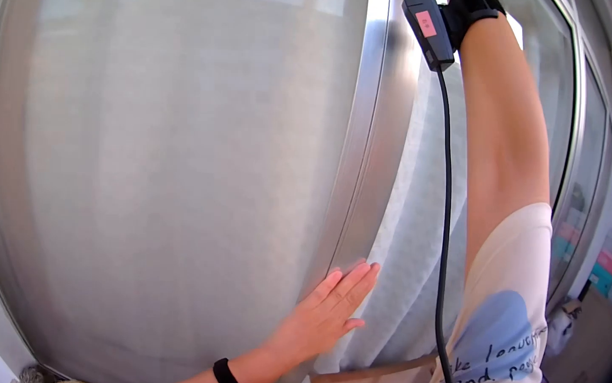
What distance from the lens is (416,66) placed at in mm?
239

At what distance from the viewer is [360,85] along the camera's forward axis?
239mm

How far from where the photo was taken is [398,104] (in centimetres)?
25.0

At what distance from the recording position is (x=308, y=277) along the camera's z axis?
0.306m

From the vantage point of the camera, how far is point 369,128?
25.4 cm

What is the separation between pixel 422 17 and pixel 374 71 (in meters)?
0.077

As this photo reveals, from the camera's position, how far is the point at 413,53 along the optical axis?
0.766 ft

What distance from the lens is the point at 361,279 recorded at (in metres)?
0.303

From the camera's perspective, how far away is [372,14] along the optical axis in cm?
21.6

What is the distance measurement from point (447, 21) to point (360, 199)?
198 millimetres

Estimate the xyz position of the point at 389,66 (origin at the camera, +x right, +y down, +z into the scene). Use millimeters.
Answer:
(89, -123, 235)

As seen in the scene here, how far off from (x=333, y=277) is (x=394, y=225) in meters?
0.271

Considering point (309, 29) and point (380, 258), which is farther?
point (380, 258)

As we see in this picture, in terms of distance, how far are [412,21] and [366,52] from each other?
2.37 inches

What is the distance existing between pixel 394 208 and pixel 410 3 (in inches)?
15.12

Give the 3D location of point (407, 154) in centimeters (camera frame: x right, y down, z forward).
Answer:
(19.3, -6.4, 46.2)

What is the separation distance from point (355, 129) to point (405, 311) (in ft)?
2.053

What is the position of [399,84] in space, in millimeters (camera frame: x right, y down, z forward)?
(101, -107, 243)

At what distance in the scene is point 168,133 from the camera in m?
0.378
